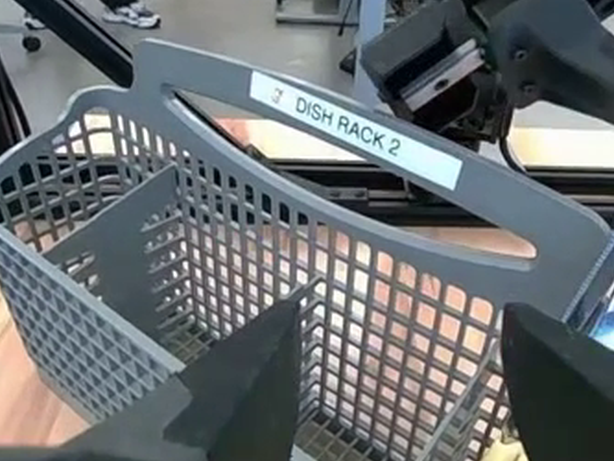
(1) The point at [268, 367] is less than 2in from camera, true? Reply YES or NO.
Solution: NO
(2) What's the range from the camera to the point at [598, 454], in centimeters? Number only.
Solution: 7.1
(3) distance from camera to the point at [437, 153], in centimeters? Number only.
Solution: 22.1
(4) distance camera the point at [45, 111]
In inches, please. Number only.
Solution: 84.7
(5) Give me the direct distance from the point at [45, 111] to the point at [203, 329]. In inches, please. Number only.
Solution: 79.5
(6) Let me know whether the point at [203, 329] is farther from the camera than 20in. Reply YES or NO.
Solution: NO
